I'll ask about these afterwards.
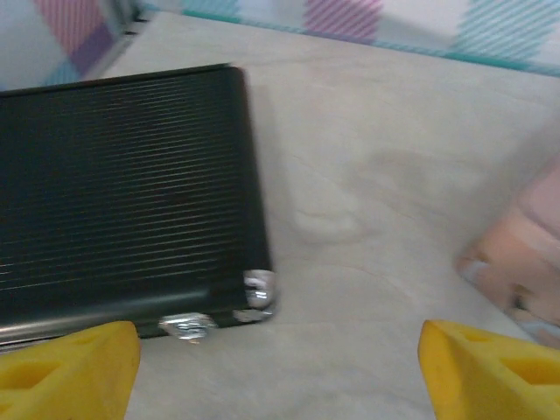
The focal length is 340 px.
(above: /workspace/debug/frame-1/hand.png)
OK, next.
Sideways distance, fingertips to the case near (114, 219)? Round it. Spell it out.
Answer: left by ten centimetres
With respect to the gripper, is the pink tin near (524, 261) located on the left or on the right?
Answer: right
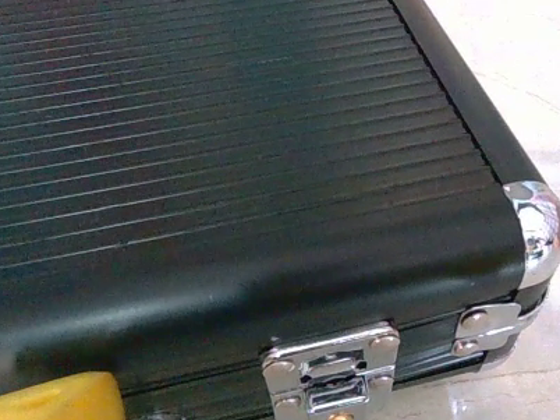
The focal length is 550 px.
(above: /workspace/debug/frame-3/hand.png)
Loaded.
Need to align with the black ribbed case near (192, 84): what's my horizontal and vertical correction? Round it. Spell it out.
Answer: left by four centimetres; up by four centimetres
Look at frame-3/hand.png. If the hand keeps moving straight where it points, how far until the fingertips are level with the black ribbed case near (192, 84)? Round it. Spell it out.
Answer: six centimetres
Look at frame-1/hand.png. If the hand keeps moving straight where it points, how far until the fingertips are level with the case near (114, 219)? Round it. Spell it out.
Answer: twelve centimetres
